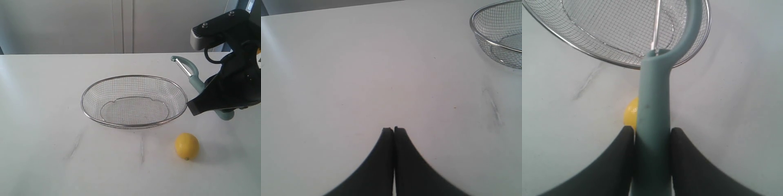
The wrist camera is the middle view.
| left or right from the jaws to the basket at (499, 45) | right |
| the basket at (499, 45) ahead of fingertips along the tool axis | 214 millimeters |
